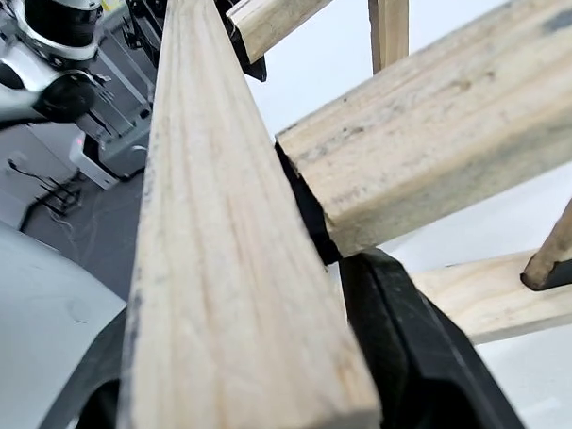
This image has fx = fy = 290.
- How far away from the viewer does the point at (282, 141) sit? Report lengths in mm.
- 74 millimeters
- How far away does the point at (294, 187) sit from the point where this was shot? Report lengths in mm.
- 66 millimeters
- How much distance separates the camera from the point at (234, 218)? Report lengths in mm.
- 60 millimeters
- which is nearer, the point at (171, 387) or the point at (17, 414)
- the point at (171, 387)
